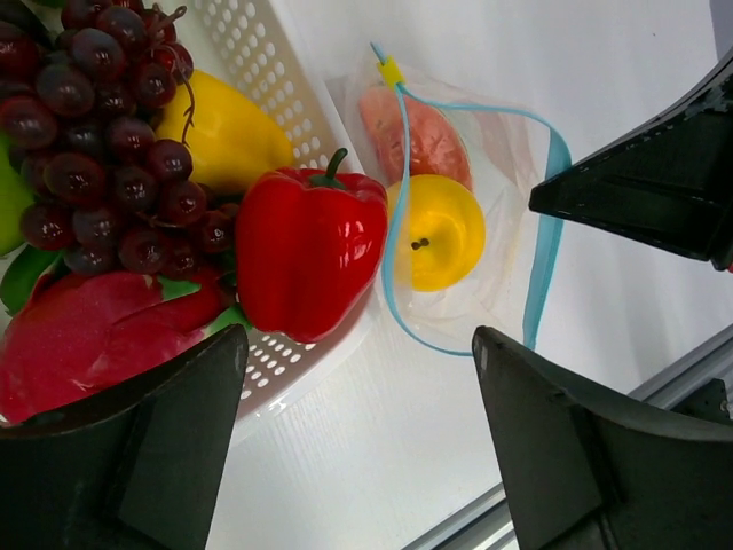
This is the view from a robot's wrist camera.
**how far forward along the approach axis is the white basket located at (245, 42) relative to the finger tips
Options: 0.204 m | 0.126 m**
0.204 m

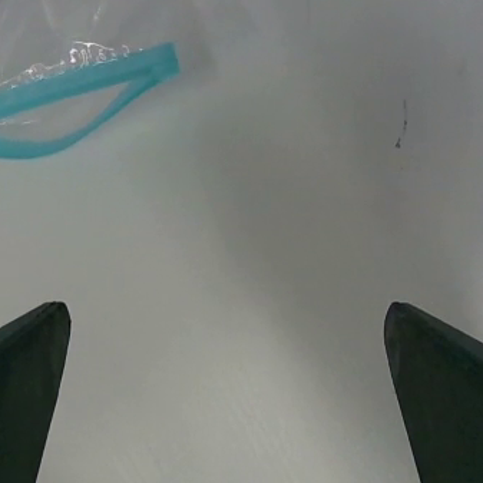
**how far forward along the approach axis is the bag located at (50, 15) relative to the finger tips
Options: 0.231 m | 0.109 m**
0.231 m

